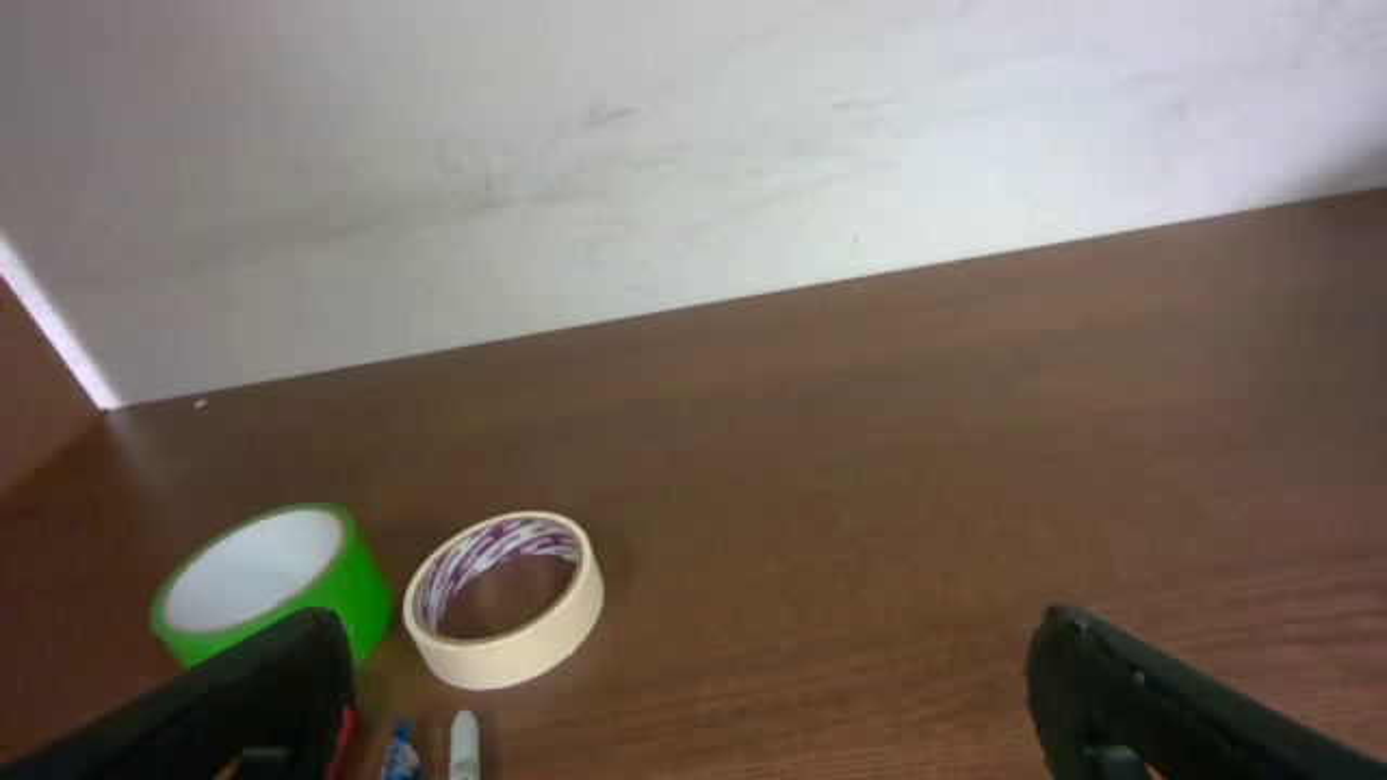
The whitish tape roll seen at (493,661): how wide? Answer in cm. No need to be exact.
Around 8 centimeters.
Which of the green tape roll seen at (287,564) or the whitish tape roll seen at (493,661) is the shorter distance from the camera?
The whitish tape roll.
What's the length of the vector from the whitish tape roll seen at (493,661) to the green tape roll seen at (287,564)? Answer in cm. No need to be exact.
Around 14 centimeters.
